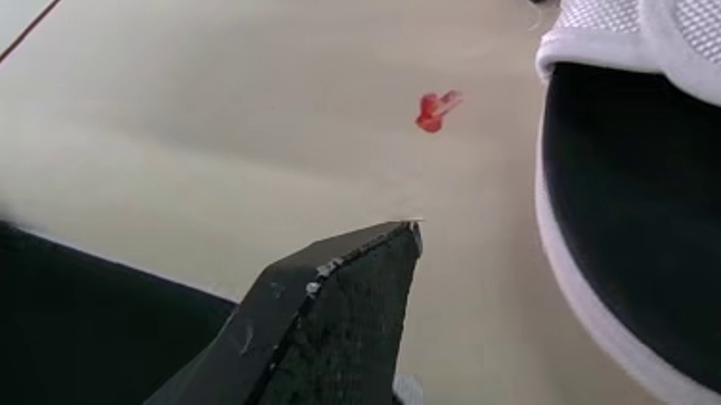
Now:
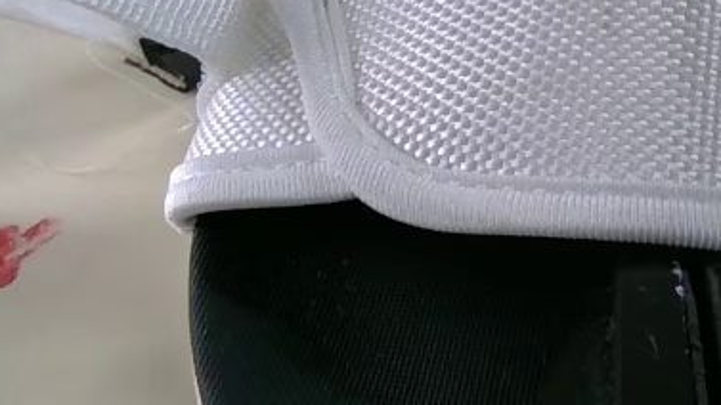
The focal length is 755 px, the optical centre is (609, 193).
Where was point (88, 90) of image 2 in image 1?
[468, 4]
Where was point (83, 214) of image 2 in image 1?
[477, 89]
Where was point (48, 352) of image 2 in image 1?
[467, 172]
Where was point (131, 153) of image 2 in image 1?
[503, 52]
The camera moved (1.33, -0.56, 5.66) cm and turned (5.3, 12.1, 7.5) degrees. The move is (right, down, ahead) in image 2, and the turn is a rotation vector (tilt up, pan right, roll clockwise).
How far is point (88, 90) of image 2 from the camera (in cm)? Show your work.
Same point in image 1: (468, 4)
Lens distortion: too large to triangulate
Estimated depth ≈ 14.6 cm
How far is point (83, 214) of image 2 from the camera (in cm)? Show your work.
Same point in image 1: (477, 89)
Lens distortion: too large to triangulate
Estimated depth ≈ 12.4 cm
